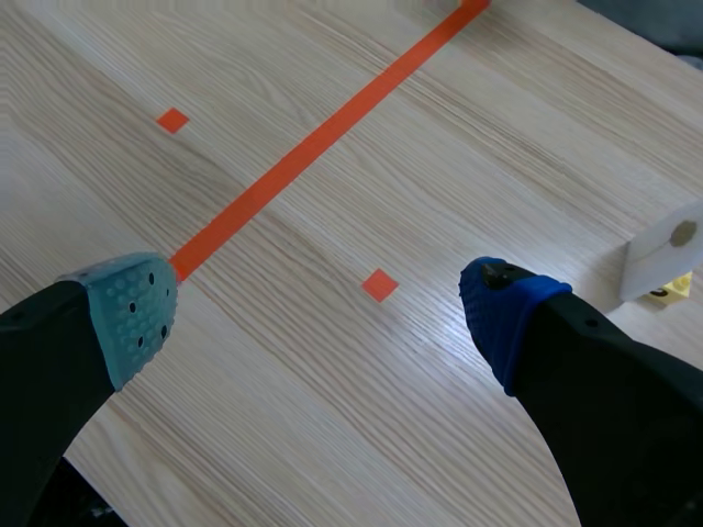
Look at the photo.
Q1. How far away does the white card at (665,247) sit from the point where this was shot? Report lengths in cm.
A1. Around 29.1 cm.

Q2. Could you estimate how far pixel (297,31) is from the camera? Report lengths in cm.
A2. 40.8 cm from the camera.

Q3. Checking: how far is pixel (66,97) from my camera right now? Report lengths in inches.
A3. 13.9 in from the camera.

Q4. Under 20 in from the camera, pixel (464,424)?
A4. Yep.

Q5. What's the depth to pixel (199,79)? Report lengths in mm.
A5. Somewhere near 373 mm.

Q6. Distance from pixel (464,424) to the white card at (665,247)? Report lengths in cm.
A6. Somewhere around 18.3 cm.

